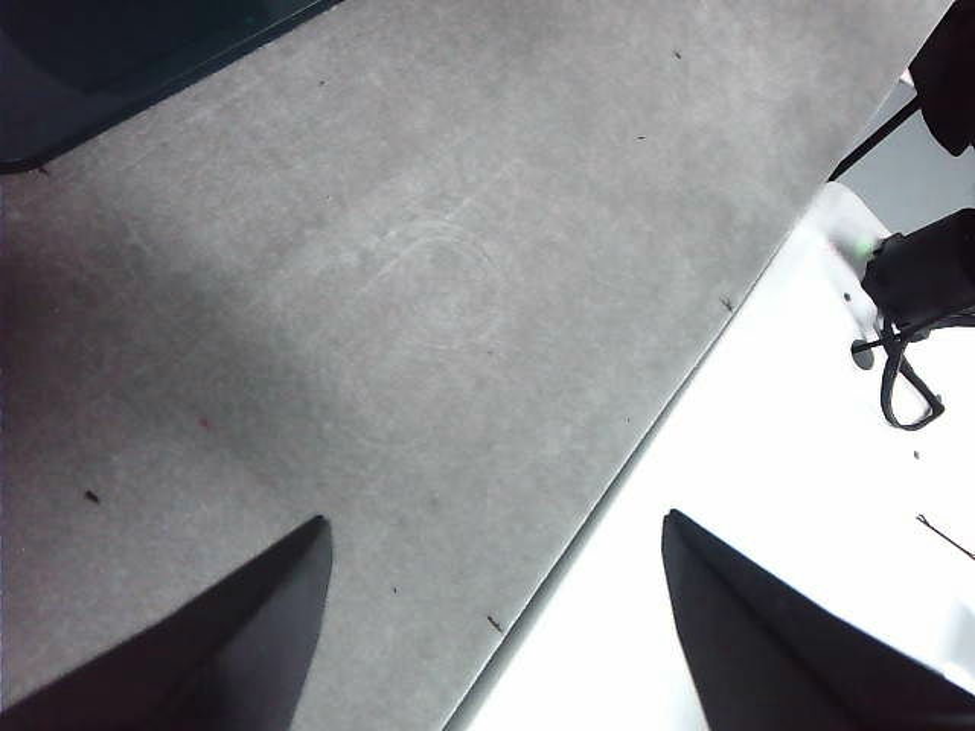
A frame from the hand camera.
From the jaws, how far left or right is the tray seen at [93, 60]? Around 0.161m to the left.
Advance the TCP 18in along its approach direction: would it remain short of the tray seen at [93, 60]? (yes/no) No
